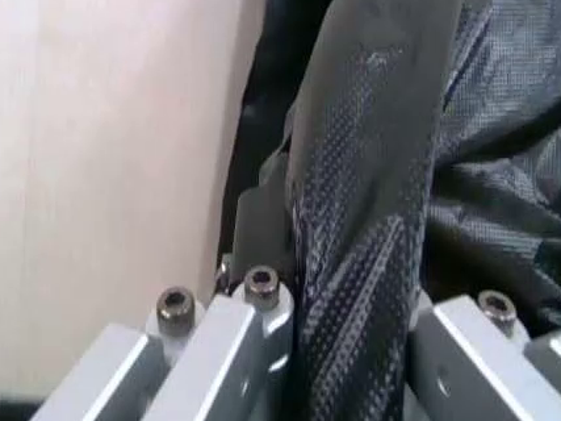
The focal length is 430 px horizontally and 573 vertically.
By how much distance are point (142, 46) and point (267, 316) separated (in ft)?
0.932

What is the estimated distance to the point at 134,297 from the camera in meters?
0.420

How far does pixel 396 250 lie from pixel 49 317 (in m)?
0.408

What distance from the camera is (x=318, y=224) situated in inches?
3.71

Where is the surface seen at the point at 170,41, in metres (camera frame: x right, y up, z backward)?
(-0.087, 0.101, -0.331)

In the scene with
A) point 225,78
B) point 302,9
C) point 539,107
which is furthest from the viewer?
point 225,78

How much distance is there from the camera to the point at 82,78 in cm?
32.6

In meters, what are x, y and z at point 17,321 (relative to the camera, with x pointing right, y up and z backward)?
(-0.250, -0.079, -0.399)

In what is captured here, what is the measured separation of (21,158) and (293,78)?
9.05 inches

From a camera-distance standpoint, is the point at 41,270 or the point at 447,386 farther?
the point at 41,270

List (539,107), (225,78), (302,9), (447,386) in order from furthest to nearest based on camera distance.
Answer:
(225,78) > (302,9) > (539,107) > (447,386)

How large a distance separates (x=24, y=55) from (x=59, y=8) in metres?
0.040

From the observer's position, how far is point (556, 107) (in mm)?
144

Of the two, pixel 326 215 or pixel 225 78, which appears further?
pixel 225 78

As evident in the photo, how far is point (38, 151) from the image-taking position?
34.1 centimetres

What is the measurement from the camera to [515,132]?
0.139 meters

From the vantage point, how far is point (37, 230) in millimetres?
367

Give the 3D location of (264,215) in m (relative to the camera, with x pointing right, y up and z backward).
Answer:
(-0.004, -0.001, -0.107)

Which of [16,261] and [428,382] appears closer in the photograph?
[428,382]

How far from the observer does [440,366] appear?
81mm

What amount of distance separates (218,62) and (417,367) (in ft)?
0.966

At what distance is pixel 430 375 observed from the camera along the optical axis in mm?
84

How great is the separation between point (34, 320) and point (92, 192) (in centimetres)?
12.2
